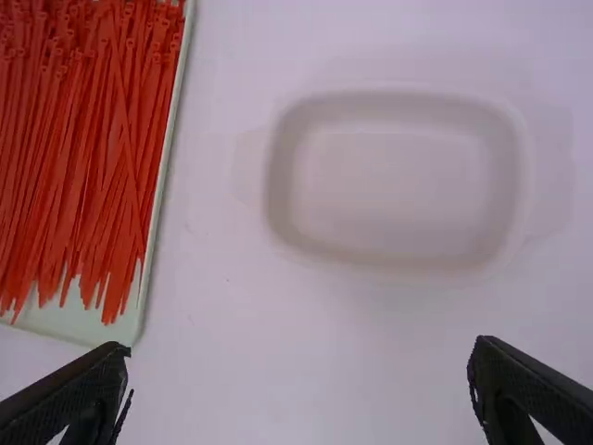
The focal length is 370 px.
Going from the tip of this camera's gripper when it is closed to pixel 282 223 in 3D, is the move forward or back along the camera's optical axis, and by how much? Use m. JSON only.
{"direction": "forward", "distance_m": 0.206}

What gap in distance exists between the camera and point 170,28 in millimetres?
353

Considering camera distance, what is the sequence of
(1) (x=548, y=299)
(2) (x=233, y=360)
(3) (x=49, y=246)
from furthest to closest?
(3) (x=49, y=246), (2) (x=233, y=360), (1) (x=548, y=299)

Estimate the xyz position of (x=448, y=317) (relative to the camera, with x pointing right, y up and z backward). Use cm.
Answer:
(11.8, -7.1, -28.2)

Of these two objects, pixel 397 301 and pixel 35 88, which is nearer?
pixel 397 301

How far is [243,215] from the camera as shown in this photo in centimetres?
33.1

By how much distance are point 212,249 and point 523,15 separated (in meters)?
0.325

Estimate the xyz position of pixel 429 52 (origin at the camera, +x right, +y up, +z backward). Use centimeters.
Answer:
(11.1, 14.6, -30.3)

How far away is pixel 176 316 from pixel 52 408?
0.284 m

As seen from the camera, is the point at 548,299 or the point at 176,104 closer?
the point at 548,299

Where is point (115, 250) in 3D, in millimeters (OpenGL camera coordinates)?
(-180, -24, -356)

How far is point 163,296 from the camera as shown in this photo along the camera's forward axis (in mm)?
344

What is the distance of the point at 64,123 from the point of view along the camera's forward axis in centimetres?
37.2

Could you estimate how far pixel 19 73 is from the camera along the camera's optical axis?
15.29 inches

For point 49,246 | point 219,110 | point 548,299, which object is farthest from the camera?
point 49,246

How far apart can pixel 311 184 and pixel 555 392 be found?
0.261 m

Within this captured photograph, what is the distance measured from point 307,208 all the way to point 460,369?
0.575ft

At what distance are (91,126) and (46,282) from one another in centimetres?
16.7

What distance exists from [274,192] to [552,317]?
0.755ft

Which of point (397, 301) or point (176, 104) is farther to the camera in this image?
point (176, 104)

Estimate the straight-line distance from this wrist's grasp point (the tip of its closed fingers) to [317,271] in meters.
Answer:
0.216

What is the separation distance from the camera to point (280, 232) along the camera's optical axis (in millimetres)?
291

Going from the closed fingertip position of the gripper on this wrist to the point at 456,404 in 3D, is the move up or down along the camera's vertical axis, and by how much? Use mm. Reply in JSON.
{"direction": "down", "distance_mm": 101}

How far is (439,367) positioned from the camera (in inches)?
11.04

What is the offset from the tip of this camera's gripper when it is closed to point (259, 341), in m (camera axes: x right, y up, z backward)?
(-0.034, -0.065, -0.222)

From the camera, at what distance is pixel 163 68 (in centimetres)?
35.2

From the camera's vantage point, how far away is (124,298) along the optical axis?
352mm
